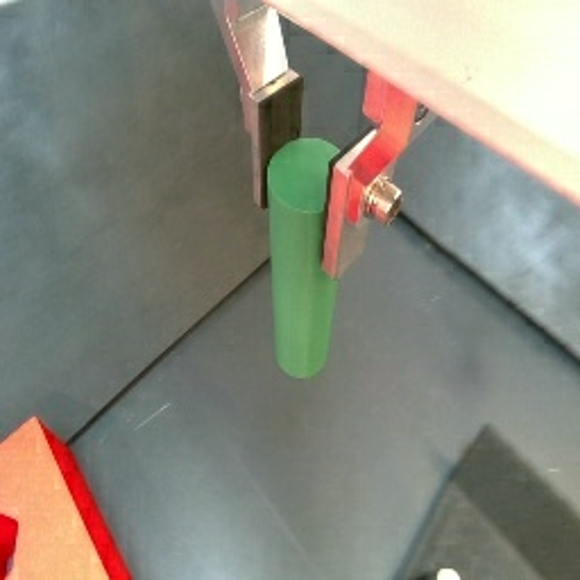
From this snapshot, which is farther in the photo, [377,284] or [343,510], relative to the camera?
[377,284]

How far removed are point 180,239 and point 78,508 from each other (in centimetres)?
16.0

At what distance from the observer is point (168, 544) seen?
0.235 meters

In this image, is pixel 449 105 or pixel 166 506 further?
pixel 166 506

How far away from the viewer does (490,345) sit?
12.35 inches

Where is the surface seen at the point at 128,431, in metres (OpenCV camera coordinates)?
(-0.118, 0.079, 0.268)

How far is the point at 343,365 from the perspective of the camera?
30.0 cm

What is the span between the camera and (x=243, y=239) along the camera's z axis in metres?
0.326

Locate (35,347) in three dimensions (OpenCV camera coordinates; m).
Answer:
(-0.171, 0.029, 0.242)

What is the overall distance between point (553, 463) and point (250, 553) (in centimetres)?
23.3

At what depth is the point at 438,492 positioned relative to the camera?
0.838 feet

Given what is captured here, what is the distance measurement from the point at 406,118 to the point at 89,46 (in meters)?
0.253

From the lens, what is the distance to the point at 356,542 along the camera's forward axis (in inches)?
9.43

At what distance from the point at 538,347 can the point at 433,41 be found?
0.326 meters

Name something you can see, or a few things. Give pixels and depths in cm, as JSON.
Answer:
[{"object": "bright red cut-out board", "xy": [53, 517], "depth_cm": 19.5}]

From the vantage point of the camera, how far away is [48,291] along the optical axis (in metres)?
0.245

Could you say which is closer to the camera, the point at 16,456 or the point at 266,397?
the point at 16,456

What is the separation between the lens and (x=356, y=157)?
0.366 feet
